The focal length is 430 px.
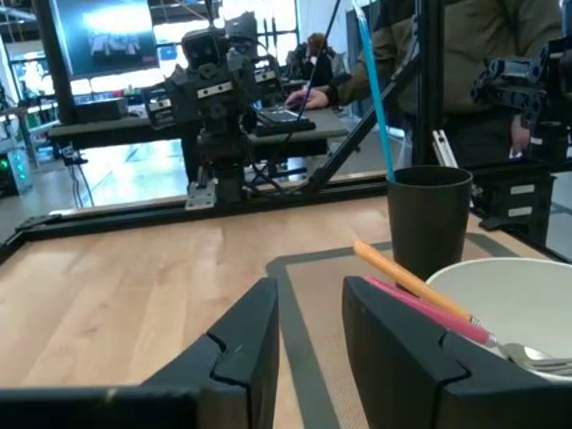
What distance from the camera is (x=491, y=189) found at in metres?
0.811

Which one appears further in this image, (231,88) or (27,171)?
(27,171)

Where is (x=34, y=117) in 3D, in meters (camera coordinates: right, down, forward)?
(-3.124, -1.199, 5.178)

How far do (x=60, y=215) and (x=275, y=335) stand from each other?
81.3cm

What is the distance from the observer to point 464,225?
15.93 inches

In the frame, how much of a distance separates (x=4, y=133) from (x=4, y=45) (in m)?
1.058

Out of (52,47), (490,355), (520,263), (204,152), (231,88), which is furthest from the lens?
(52,47)

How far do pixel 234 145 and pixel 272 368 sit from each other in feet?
2.125

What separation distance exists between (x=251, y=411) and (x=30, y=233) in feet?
2.588

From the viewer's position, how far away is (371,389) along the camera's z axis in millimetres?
85

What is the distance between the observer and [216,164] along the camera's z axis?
74.8 cm

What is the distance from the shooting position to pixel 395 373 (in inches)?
2.90

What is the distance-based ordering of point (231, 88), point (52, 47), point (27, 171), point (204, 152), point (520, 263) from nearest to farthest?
1. point (520, 263)
2. point (231, 88)
3. point (204, 152)
4. point (52, 47)
5. point (27, 171)

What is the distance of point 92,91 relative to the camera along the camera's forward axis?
3.927 feet

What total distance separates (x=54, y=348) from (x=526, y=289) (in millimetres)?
439

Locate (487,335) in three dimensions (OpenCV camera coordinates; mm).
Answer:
(134, 80, 292)

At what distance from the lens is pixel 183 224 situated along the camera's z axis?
72.9cm

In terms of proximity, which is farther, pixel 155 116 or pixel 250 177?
pixel 250 177

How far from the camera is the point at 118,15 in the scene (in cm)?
134.8

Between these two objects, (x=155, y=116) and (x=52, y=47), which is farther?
(x=52, y=47)

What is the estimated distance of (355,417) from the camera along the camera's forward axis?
0.310 meters

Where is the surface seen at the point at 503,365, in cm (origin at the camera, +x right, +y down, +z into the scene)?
(3.2, 2.2, 6.4)

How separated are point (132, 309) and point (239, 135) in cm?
34.6
